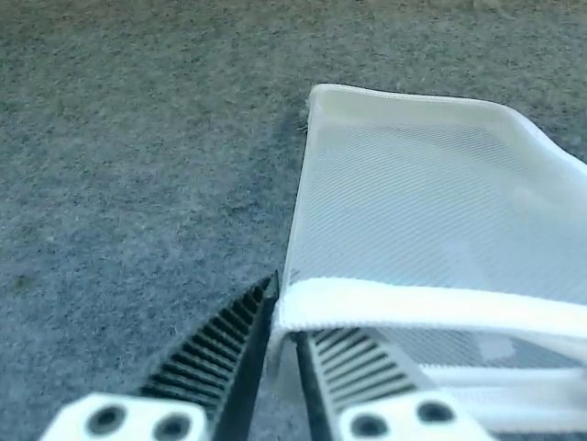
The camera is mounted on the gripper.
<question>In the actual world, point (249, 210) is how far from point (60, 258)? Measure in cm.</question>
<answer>11.6 centimetres</answer>
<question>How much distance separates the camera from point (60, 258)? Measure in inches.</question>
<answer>9.8 inches</answer>
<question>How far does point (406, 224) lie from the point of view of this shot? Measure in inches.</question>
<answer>9.0 inches</answer>
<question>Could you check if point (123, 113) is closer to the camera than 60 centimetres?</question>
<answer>Yes</answer>
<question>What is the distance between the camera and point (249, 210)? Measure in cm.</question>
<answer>26.3 centimetres</answer>
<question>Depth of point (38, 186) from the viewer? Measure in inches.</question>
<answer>11.1 inches</answer>
